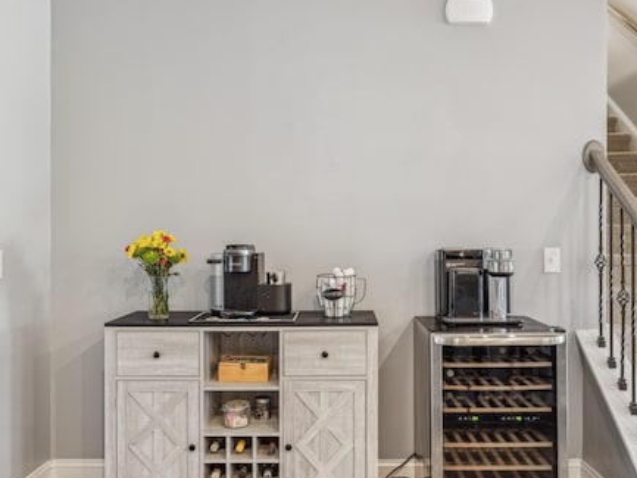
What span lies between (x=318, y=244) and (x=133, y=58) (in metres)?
1.32

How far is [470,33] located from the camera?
3.05 meters

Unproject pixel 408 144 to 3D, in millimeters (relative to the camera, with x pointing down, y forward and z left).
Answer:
(-476, 3069, -455)

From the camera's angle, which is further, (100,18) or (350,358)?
(100,18)

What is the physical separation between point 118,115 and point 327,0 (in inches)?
47.3

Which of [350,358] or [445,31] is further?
[445,31]

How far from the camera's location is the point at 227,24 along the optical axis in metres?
3.10

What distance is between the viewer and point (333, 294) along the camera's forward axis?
2.77 meters

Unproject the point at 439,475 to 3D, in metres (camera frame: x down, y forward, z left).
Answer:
(0.97, 2.48, -0.49)

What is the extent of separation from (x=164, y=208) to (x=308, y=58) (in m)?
1.05

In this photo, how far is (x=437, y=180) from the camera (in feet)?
10.1

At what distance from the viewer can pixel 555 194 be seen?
304 cm

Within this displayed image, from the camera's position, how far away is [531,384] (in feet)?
8.17

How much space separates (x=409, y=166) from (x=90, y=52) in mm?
1706

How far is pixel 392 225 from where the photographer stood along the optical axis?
3.07 metres

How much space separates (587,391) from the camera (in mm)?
2989

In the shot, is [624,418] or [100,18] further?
[100,18]

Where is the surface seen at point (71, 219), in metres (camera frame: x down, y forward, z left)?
(-0.10, 3.15, 1.24)

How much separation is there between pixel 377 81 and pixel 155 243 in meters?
1.34

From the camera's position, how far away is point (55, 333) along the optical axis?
3.15 metres

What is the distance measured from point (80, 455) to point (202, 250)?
1.19 meters
